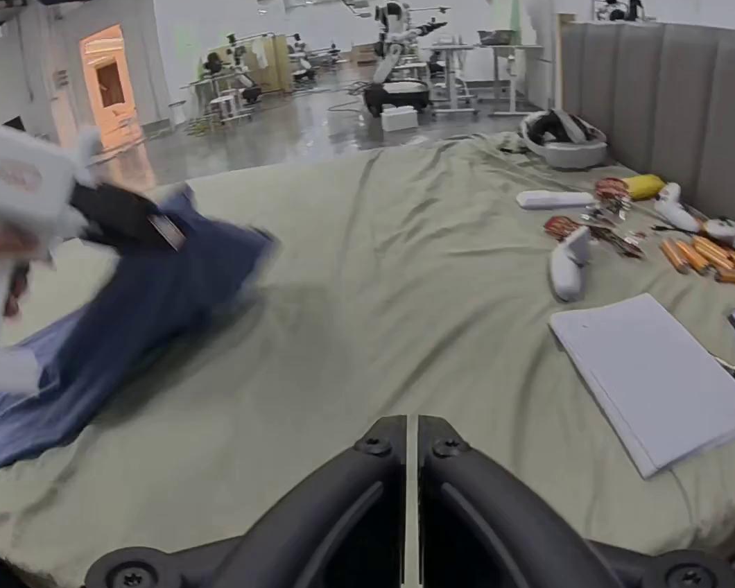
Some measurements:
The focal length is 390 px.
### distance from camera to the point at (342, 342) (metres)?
0.451 m.

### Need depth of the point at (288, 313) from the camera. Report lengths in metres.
0.509 m.

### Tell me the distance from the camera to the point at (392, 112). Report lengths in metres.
3.358 m.

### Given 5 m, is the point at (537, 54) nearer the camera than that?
Yes.

